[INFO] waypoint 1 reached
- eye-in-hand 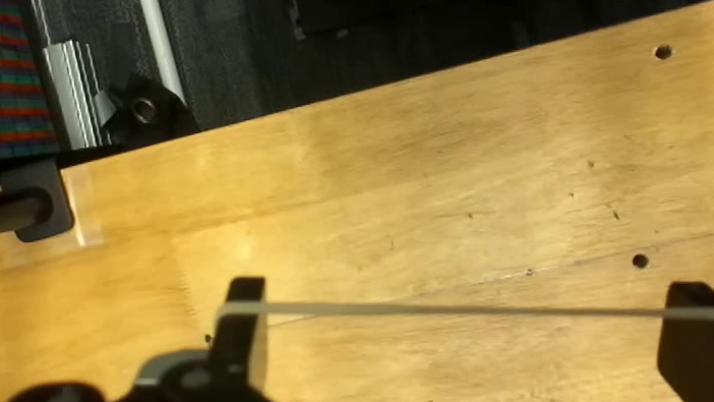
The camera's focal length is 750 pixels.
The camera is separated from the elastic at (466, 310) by 497 millimetres.
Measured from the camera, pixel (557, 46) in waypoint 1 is 490 millimetres away.
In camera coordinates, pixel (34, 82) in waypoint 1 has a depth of 1324 millimetres.
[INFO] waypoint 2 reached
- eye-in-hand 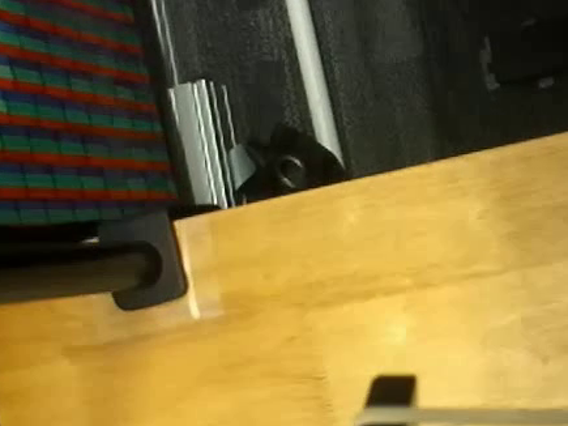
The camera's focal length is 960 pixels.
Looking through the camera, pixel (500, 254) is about 506 millimetres away.
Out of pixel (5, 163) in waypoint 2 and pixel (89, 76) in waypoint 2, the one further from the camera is pixel (89, 76) in waypoint 2.
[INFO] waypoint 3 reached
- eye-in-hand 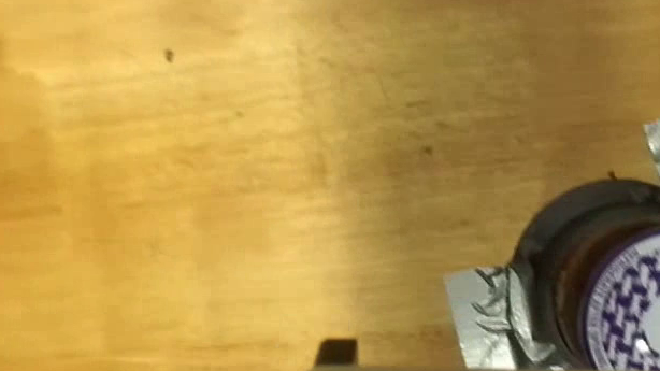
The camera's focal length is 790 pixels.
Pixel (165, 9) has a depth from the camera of 426 millimetres.
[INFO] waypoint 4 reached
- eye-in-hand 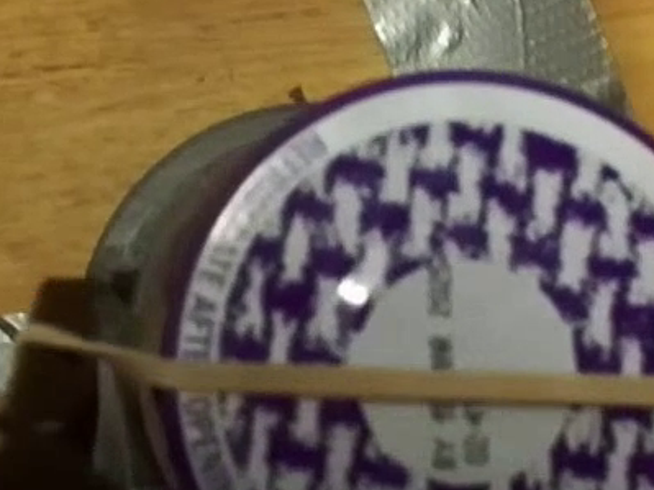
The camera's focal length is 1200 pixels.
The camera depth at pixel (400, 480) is 133 millimetres.
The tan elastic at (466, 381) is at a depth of 136 millimetres.
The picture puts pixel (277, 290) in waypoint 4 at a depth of 132 millimetres.
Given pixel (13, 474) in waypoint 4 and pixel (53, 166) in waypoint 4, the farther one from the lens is pixel (53, 166) in waypoint 4.
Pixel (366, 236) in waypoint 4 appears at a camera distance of 135 millimetres.
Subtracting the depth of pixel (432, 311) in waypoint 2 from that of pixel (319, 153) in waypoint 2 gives 945 millimetres.
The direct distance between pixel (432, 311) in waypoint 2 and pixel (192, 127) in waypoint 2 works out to 1044 millimetres.
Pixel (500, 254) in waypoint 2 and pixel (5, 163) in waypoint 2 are 755 millimetres apart.
